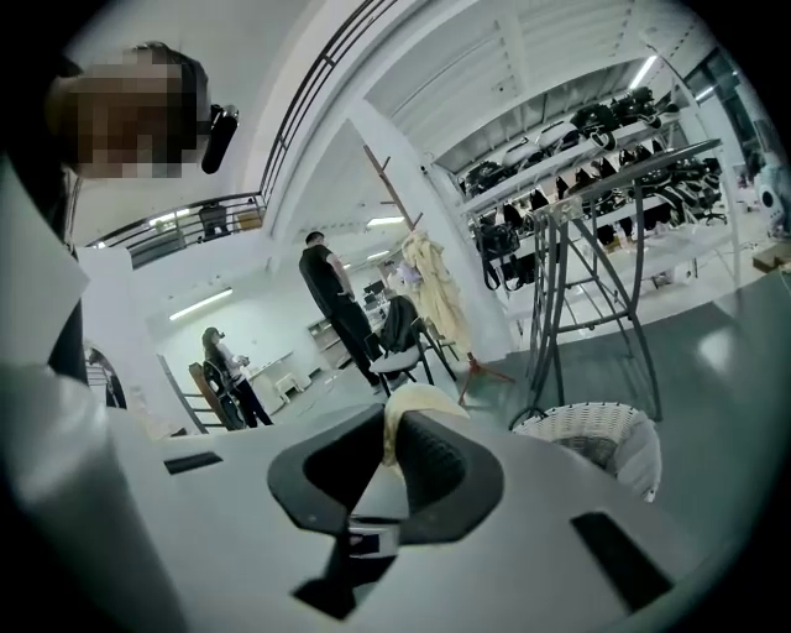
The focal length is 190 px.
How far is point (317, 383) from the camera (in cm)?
319.4
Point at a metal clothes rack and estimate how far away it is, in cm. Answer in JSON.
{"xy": [553, 245], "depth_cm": 37.9}
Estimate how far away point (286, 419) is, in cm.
223.9
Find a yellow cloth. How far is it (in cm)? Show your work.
Location: (438, 304)
Edges: (419, 231), (447, 339)
Apparent size = √((447 − 419)² + (339 − 231)²) = 112 px
True size ≈ 59.1 cm
Depth = focal length × true size ÷ apparent size = 190 × 59.1 ÷ 112 = 100.3 cm
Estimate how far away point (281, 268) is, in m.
3.774
